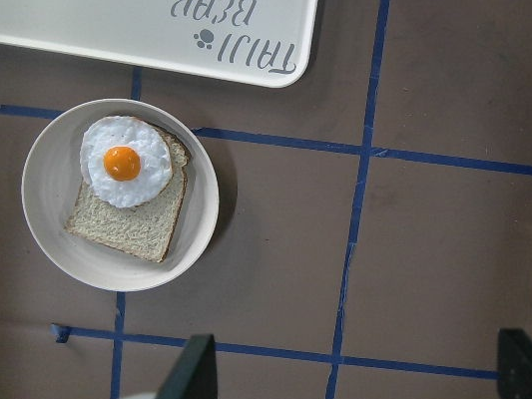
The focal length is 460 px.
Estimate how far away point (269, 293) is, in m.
0.51
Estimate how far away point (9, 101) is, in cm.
48.1
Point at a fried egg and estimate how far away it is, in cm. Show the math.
Location: (125, 160)
Opposite edges: (90, 127), (157, 194)
Apparent span = √((157 − 90)² + (194 − 127)²) = 95 px
Actual span ≈ 9.3 cm
Distance = focal length × actual span ÷ apparent span = 460 × 9.3 ÷ 95 = 45.0 cm
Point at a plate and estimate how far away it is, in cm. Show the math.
Location: (52, 177)
Opposite edges: (21, 195), (218, 195)
Apparent span = 218 − 21 = 197 px
Actual span ≈ 19.7 cm
Distance = focal length × actual span ÷ apparent span = 460 × 19.7 ÷ 197 = 46.0 cm
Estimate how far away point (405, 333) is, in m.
0.52
